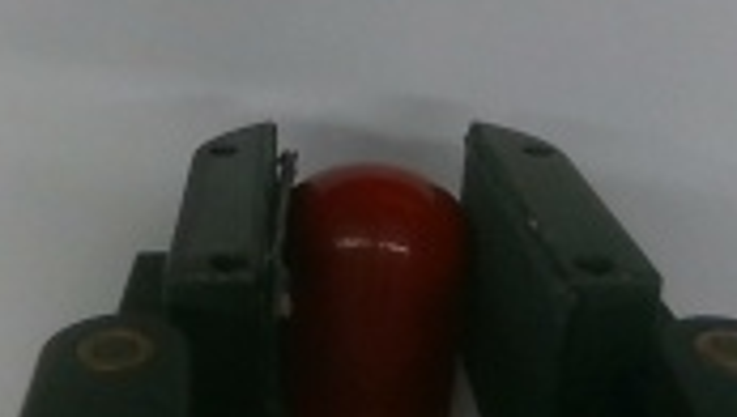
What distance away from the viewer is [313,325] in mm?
88

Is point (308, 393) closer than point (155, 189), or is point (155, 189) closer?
point (308, 393)

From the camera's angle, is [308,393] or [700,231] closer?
[308,393]

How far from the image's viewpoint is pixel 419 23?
0.129m

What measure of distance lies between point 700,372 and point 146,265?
0.048m

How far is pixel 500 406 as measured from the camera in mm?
87

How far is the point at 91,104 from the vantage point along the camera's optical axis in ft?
0.400

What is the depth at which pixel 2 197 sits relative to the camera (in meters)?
0.118

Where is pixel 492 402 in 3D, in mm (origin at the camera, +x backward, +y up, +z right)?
(-89, -18, 11)

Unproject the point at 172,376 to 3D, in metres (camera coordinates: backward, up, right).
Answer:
(-0.068, -0.012, -0.015)

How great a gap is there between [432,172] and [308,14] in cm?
2.8

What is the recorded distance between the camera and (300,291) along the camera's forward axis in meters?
0.089

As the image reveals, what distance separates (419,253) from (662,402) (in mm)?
26

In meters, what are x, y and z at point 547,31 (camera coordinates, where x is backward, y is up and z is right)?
(-0.130, 0.025, 0.024)

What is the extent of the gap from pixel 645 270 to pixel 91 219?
0.072 metres

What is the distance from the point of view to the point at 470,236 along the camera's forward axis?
0.094 metres

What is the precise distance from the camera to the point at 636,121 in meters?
0.129

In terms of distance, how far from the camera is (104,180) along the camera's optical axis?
0.394ft

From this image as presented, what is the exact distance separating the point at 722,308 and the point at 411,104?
1.89 inches
